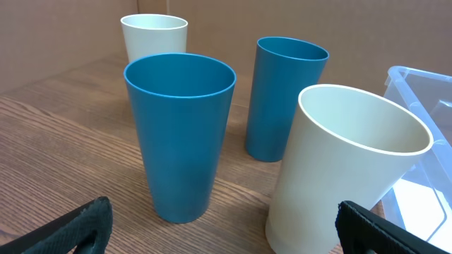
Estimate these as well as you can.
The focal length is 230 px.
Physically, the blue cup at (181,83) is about 166 mm in length.
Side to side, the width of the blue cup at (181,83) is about 74 mm.
